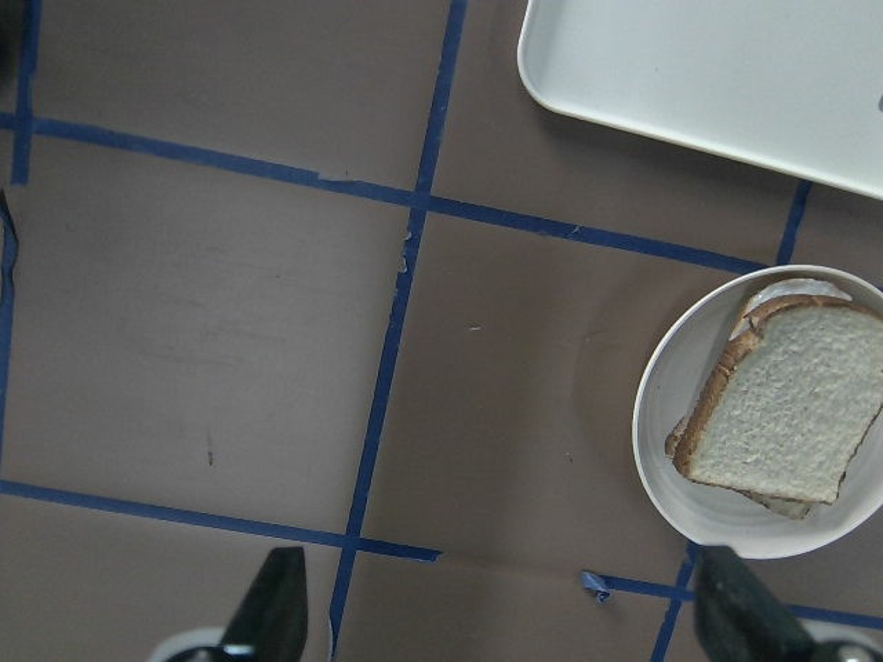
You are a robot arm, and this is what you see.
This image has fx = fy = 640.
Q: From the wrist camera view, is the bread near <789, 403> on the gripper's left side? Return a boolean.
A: False
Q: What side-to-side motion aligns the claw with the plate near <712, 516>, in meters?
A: Right 0.17 m.
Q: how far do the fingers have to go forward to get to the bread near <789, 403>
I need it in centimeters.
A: Roughly 24 cm.
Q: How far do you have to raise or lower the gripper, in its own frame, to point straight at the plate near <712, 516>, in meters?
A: Down 0.10 m.
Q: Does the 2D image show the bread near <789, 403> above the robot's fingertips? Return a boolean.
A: True.
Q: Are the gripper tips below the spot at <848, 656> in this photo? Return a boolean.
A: False.
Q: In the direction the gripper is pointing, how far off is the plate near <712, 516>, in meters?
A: Roughly 0.27 m.
